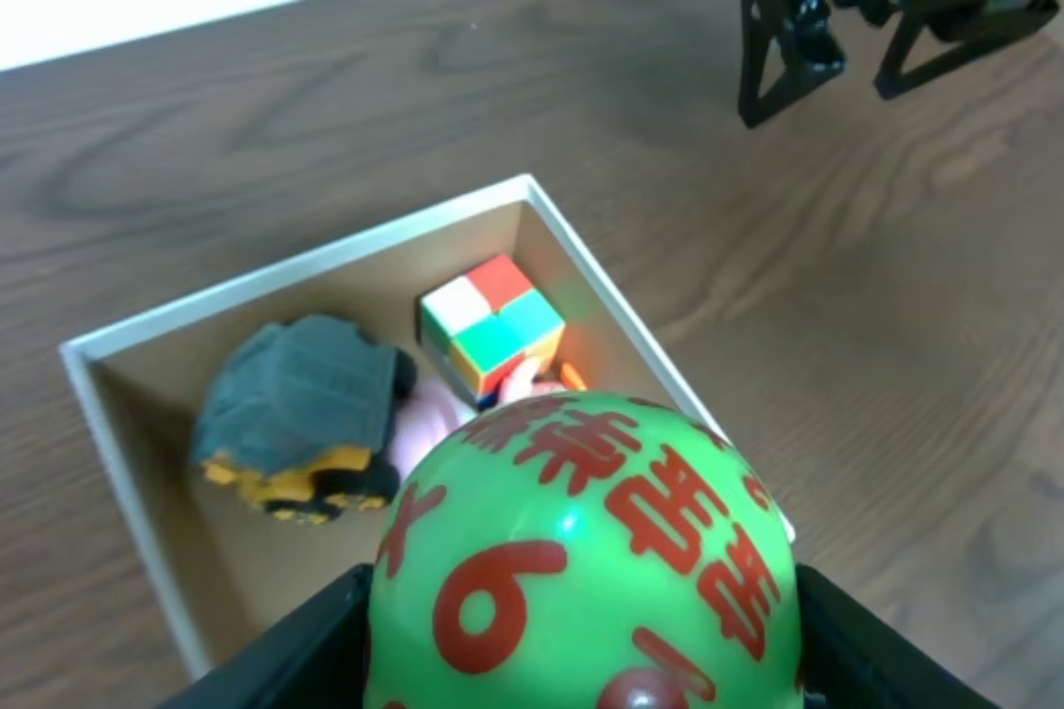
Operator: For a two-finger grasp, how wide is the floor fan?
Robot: no floor fan in this image
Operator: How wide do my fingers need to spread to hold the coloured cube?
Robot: around 5.5 centimetres
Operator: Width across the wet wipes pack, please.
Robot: no wet wipes pack visible
